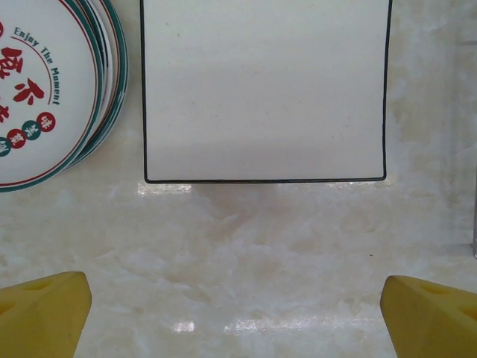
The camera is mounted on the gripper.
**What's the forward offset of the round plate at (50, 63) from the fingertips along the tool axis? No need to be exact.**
Around 19 centimeters forward.

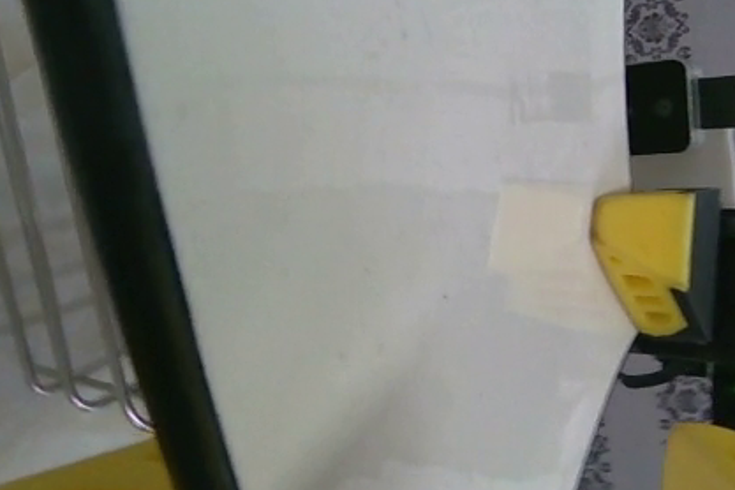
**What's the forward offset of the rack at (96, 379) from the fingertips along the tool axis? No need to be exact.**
Around 16 centimeters forward.

